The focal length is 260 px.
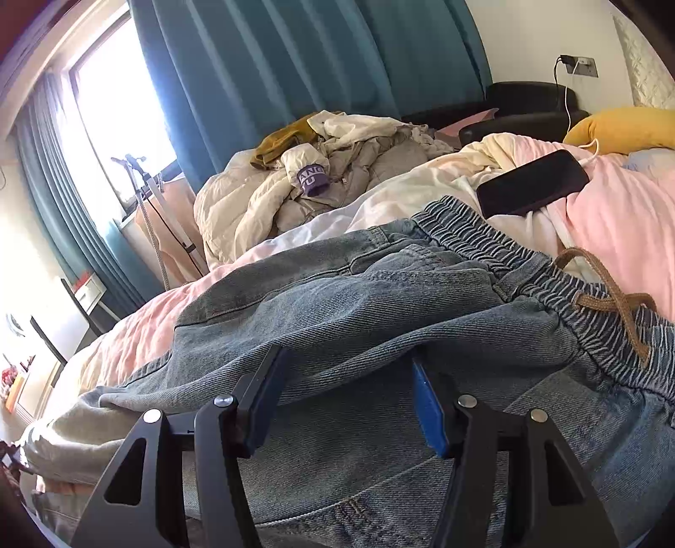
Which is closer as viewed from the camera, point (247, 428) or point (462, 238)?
point (247, 428)

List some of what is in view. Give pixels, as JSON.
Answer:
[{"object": "braided cloth drawstring", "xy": [615, 297]}, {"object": "bedsheet", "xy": [612, 219]}, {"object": "jeans", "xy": [380, 304]}]

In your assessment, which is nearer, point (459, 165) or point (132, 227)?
point (459, 165)

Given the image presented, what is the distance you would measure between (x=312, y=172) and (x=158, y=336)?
577 millimetres

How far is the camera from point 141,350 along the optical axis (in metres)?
0.285

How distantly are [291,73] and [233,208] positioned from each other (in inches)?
28.57

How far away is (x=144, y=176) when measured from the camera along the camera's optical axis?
0.794 meters

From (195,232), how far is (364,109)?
1017 mm

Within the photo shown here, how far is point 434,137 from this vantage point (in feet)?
3.124

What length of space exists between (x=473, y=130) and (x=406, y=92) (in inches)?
26.49

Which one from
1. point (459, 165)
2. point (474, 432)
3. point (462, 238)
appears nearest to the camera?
point (474, 432)

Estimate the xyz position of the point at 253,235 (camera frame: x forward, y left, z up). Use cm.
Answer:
(75.1, 27.6, 14.8)

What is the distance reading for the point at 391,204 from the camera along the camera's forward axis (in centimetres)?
30.2

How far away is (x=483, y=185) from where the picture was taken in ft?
0.928

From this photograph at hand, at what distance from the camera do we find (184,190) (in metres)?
1.087

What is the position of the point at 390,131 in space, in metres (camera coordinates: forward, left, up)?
(0.698, -0.145, 0.474)

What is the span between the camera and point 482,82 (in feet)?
3.268

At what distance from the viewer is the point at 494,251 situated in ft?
0.623
